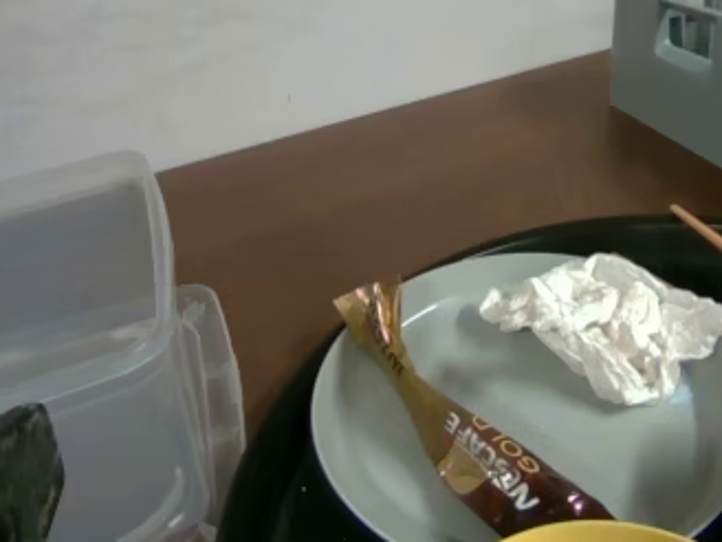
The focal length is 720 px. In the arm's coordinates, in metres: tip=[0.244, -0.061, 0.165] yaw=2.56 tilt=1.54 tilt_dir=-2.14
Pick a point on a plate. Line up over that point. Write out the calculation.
Plate: at (672, 448)
Where the gripper would land: below the picture
Error right in the picture ≈ 0.087 m
Error up in the picture ≈ 0.143 m
Picture right, in the arm's axes = (cos(yaw), sin(yaw)) = (cos(2.56), sin(2.56)) = (-0.836, 0.549)
Picture up, in the arm's axes = (-sin(yaw), cos(yaw)) = (-0.549, -0.836)
Move = error right * picture right + error up * picture up = 0.087 * (-0.836, 0.549) + 0.143 * (-0.549, -0.836) = (-0.151, -0.072) m
New position = tip + move = (0.244, -0.061) + (-0.151, -0.072) = (0.093, -0.133) m
Distance to move = sqrt((-0.151)^2 + (-0.072)^2) = 0.167 m
Lined up before the move (within 0.02 m)? 0.167 >= 0.02, so no
